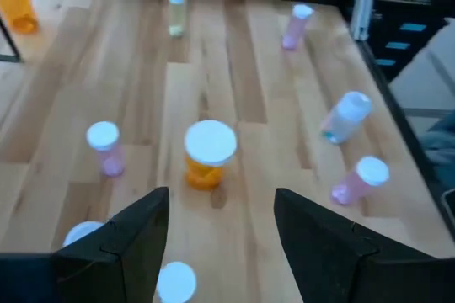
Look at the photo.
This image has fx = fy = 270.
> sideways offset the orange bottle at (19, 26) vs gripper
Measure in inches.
10.5 in left
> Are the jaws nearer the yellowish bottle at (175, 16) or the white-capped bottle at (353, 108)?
the white-capped bottle
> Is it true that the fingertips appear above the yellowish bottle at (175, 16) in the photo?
no
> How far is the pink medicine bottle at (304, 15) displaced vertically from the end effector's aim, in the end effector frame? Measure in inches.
4.2 in up
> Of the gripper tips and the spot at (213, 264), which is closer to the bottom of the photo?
the spot at (213, 264)
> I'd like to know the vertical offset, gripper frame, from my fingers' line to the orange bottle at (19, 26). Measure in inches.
3.7 in up
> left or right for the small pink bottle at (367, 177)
right
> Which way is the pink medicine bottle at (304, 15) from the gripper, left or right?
right
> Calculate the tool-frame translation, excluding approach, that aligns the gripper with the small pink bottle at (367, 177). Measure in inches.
5.4 in right and 1.9 in down
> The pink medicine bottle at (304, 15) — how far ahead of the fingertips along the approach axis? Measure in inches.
12.8 in
